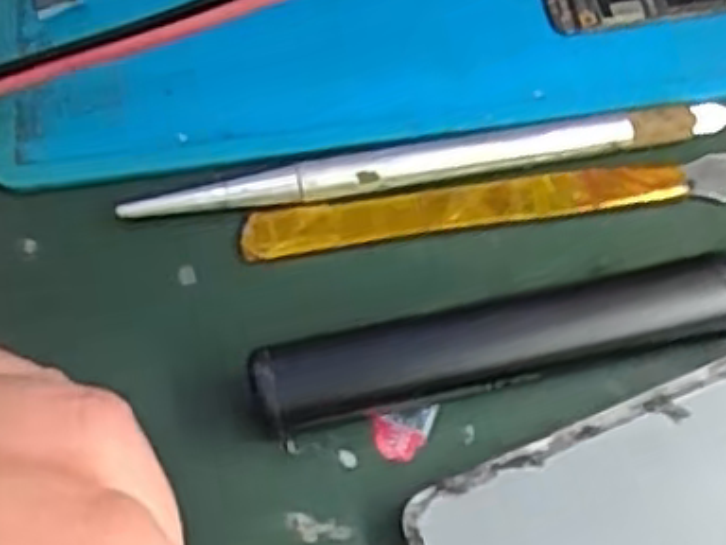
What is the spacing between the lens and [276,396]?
20.6 cm

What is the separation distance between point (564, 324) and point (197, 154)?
89 millimetres

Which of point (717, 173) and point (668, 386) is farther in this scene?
point (717, 173)

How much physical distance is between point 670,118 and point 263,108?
0.09 meters

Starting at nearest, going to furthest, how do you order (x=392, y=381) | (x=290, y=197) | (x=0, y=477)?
(x=0, y=477)
(x=392, y=381)
(x=290, y=197)

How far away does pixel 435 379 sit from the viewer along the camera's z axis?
210mm

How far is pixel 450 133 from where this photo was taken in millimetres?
245

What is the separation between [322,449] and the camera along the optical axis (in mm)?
216

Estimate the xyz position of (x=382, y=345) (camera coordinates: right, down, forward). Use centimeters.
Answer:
(0.4, 1.4, 21.1)

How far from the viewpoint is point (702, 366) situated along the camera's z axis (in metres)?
0.22

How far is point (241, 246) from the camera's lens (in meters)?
0.24

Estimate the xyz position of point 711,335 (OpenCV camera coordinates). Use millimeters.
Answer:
(68, 12, 218)

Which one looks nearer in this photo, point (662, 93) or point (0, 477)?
point (0, 477)

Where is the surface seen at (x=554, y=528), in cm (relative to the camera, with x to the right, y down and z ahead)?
(3.4, 4.5, 20.3)

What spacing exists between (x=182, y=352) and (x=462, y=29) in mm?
101

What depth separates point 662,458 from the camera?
20.9 cm

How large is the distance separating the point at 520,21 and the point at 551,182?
0.04 metres

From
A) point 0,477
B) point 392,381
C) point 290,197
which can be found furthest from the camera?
point 290,197

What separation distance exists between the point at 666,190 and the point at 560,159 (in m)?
0.02

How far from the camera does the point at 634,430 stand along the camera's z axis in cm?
21.2

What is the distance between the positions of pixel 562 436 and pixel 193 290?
0.08 meters

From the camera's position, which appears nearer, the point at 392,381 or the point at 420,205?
the point at 392,381

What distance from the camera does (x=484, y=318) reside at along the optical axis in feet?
0.70
